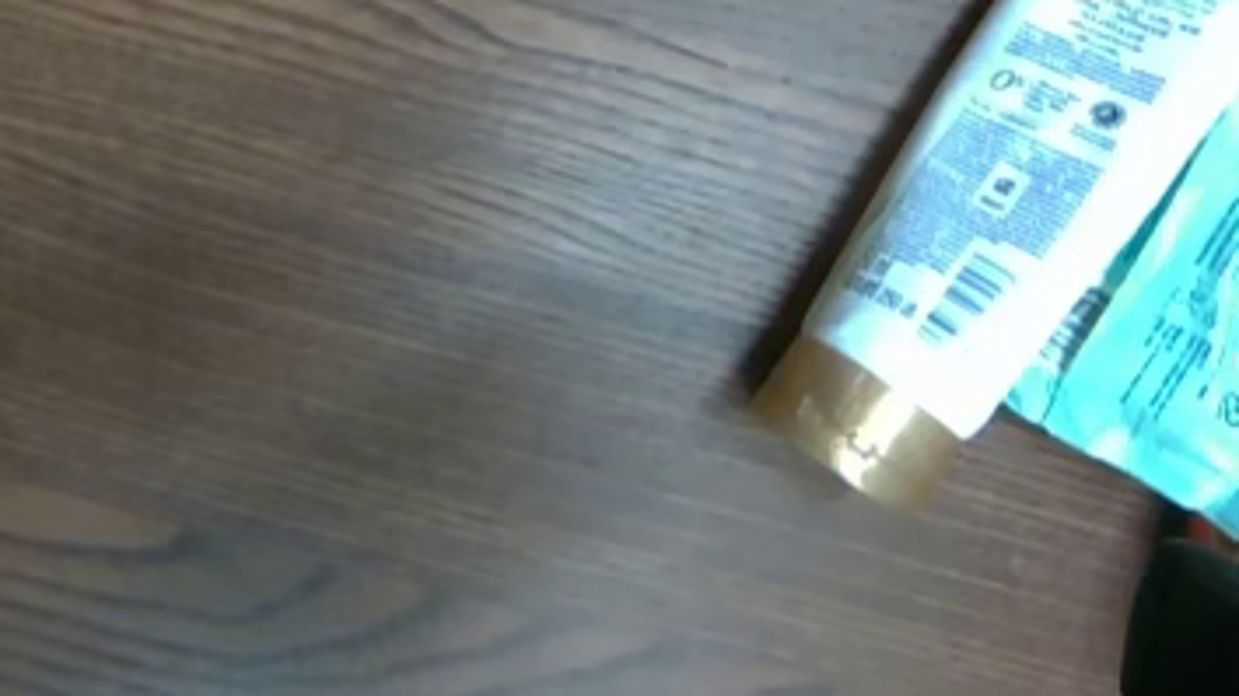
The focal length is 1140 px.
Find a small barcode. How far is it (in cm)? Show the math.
Location: (974, 288)
Edge pixels: (923, 338), (997, 264)
Size in pixels = sqrt((997 - 923)**2 + (338 - 264)**2) = 105 px
Actual size ~ 2.6 cm
Distance = focal length * actual size / size in pixels = 1140 * 2.6 / 105 = 28.2 cm
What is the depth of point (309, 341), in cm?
31.0
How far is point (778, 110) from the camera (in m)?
0.315
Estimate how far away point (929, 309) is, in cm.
27.2
